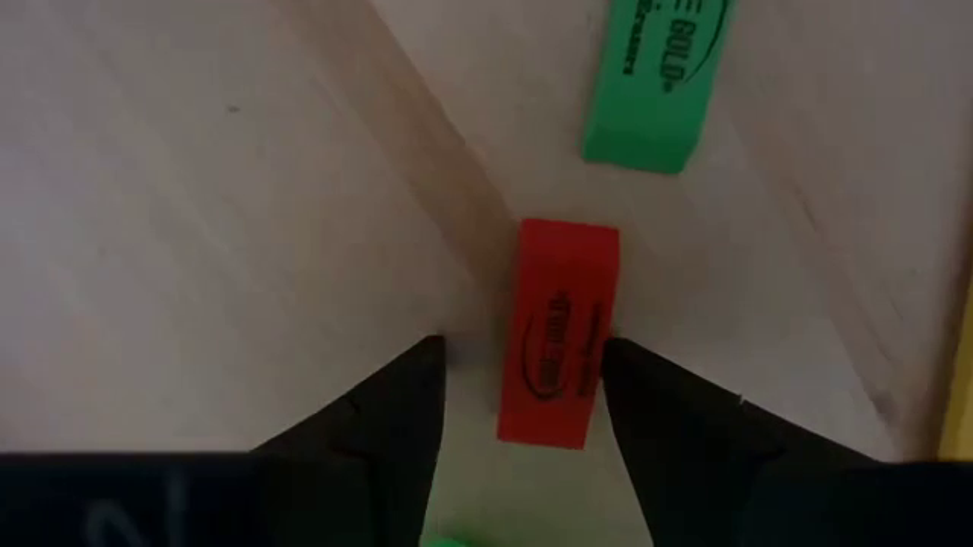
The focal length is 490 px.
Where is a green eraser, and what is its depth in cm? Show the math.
Location: (651, 84)
Opposite edges: (600, 67), (711, 91)
Apparent size = sqrt((711 - 600)**2 + (91 - 67)**2) = 114 px
Physical size ~ 2.0 cm
Distance = focal length * physical size / apparent size = 490 * 2.0 / 114 = 8.6 cm
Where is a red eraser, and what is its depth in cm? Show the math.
Location: (561, 357)
Opposite edges: (546, 445), (572, 223)
Apparent size = sqrt((572 - 546)**2 + (445 - 223)**2) = 224 px
Physical size ~ 4.8 cm
Distance = focal length * physical size / apparent size = 490 * 4.8 / 224 = 10.5 cm
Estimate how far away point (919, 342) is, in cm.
10.6
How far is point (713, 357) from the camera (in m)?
0.108
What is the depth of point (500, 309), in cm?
10.5
